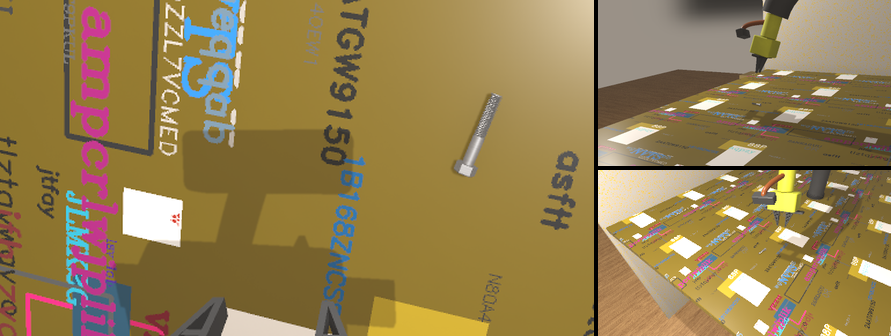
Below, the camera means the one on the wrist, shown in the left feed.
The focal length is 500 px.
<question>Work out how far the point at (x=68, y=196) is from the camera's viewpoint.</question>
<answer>Around 10.5 inches.</answer>
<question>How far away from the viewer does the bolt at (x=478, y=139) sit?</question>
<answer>Roughly 7.5 inches.</answer>
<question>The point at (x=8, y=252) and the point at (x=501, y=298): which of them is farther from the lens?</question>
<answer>The point at (x=8, y=252) is more distant.</answer>
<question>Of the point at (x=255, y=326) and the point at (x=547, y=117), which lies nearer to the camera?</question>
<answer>The point at (x=547, y=117) is in front.</answer>
